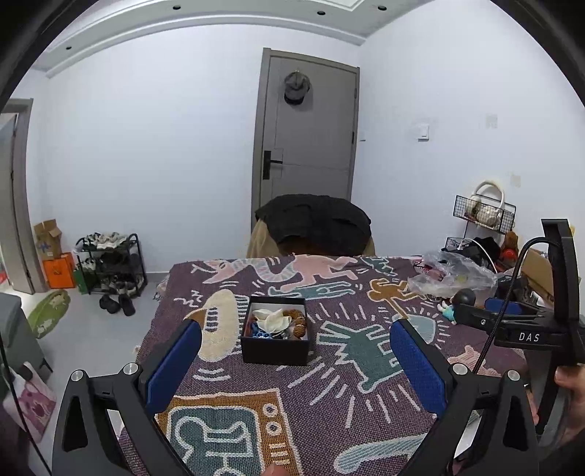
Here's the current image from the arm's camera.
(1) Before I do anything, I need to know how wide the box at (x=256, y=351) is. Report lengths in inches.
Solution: 4.3 in.
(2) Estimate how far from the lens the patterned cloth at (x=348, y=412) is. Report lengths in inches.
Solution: 9.9 in.
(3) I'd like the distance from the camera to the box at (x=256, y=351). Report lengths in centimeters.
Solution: 31.8 cm.
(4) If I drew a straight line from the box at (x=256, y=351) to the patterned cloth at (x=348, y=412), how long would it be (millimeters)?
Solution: 165 mm.
